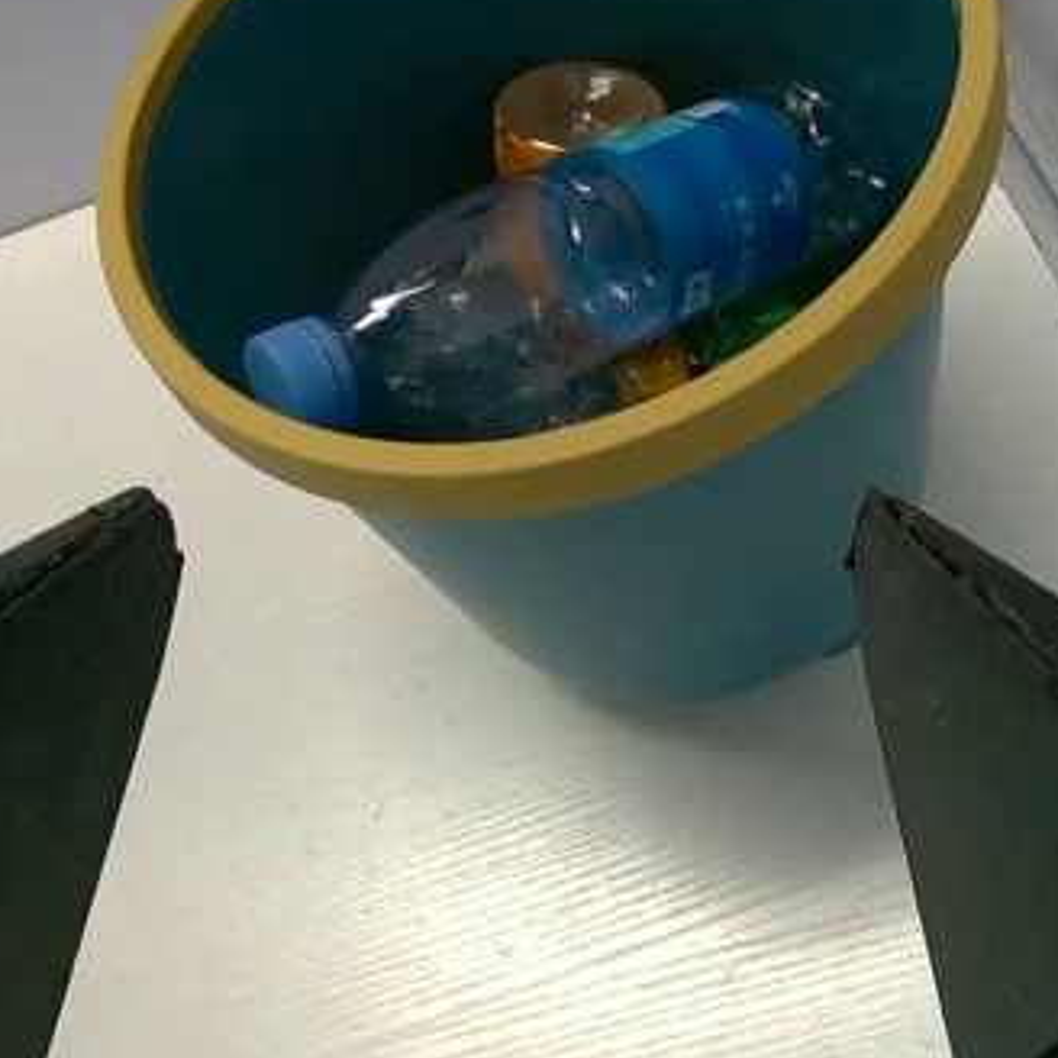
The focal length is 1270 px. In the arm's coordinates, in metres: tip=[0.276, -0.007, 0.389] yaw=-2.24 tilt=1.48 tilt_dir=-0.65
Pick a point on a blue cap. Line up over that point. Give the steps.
Blue cap: at (295, 362)
Where the gripper would land: (825, 992)
Error right in the image: about -0.096 m
Error up in the image: about 0.114 m
Image right, in the arm's axes = (cos(yaw), sin(yaw)) = (cos(-2.24), sin(-2.24)) = (-0.620, -0.784)
Image up, in the arm's axes = (-sin(yaw), cos(yaw)) = (0.784, -0.620)
Move = error right * image right + error up * image up = -0.096 * (-0.620, -0.784) + 0.114 * (0.784, -0.620) = (0.149, 0.005) m
Target = tip + move = (0.276, -0.007) + (0.149, 0.005) = (0.425, -0.002) m
Distance to move = sqrt(0.149^2 + 0.005^2) = 0.149 m
Lined up before the move (within 0.02 m)? 0.149 >= 0.02, so no
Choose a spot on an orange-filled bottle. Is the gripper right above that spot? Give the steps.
Orange-filled bottle: at (575, 104)
Where the gripper would land: (825, 992)
Error right in the image: about -0.042 m
Error up in the image: about 0.270 m
Image right, in the arm's axes = (cos(yaw), sin(yaw)) = (cos(-2.24), sin(-2.24)) = (-0.620, -0.784)
Image up, in the arm's axes = (-sin(yaw), cos(yaw)) = (0.784, -0.620)
Move = error right * image right + error up * image up = -0.042 * (-0.620, -0.784) + 0.270 * (0.784, -0.620) = (0.238, -0.134) m
Target = tip + move = (0.276, -0.007) + (0.238, -0.134) = (0.514, -0.141) m
Distance to move = sqrt(0.238^2 + (-0.134)^2) = 0.273 m
Lined up (within 0.02 m)? 0.273 >= 0.02, so no
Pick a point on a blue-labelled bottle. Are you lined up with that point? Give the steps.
Blue-labelled bottle: at (488, 324)
Where the gripper would land: (825, 992)
Error right in the image: about -0.058 m
Error up in the image: about 0.147 m
Image right, in the arm's axes = (cos(yaw), sin(yaw)) = (cos(-2.24), sin(-2.24)) = (-0.620, -0.784)
Image up, in the arm's axes = (-sin(yaw), cos(yaw)) = (0.784, -0.620)
Move = error right * image right + error up * image up = -0.058 * (-0.620, -0.784) + 0.147 * (0.784, -0.620) = (0.151, -0.046) m
Target = tip + move = (0.276, -0.007) + (0.151, -0.046) = (0.427, -0.053) m
Distance to move = sqrt(0.151^2 + (-0.046)^2) = 0.158 m
Lined up (within 0.02 m)? 0.158 >= 0.02, so no
